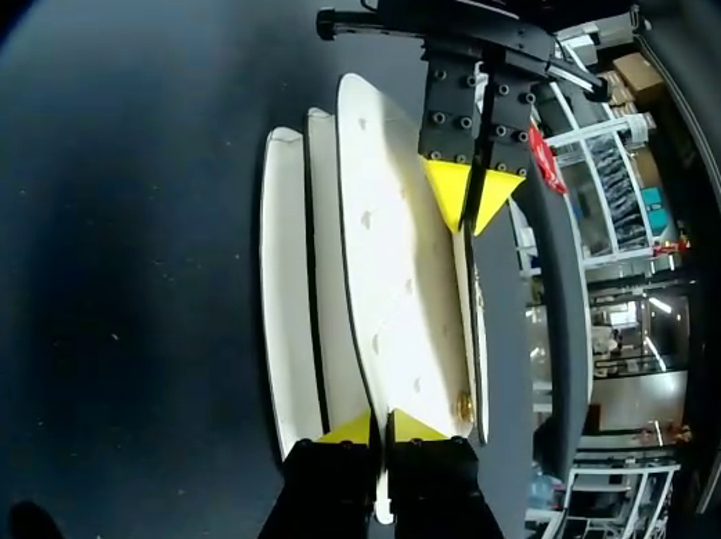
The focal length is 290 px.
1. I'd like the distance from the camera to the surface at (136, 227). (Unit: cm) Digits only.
10.5
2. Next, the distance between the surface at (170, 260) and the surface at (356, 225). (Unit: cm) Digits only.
8.6
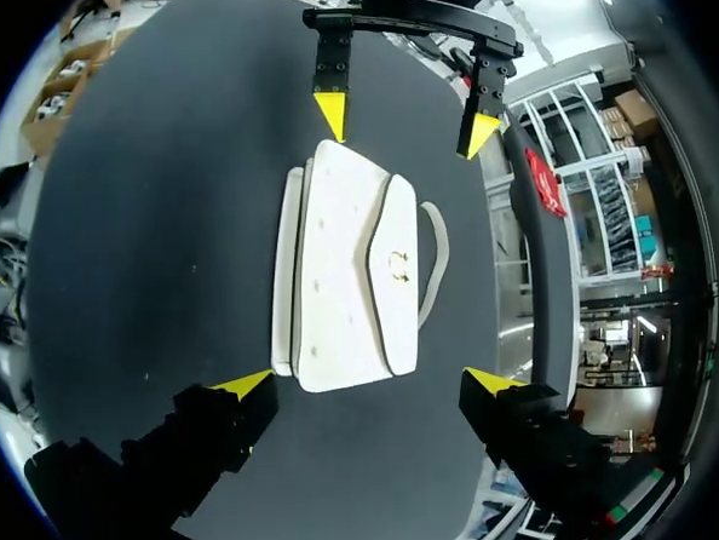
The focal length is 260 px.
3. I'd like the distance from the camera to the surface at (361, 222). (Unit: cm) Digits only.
20.8
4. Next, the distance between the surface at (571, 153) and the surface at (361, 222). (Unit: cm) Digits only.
401.1
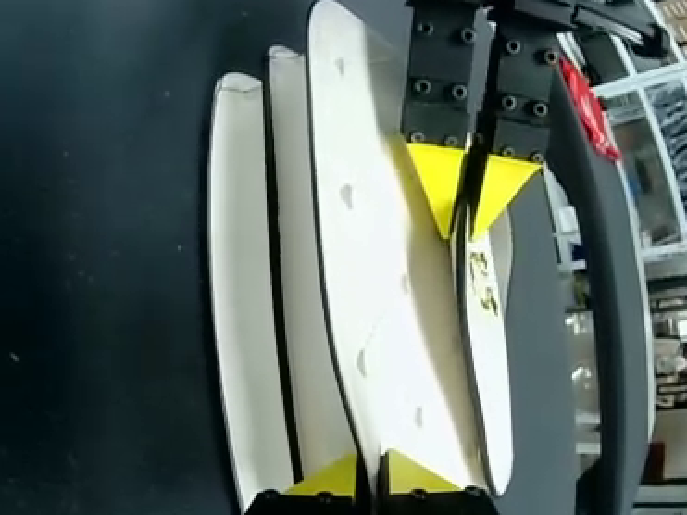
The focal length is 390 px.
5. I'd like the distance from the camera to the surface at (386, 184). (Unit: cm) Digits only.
13.7
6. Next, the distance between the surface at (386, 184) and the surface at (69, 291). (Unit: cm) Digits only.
11.5
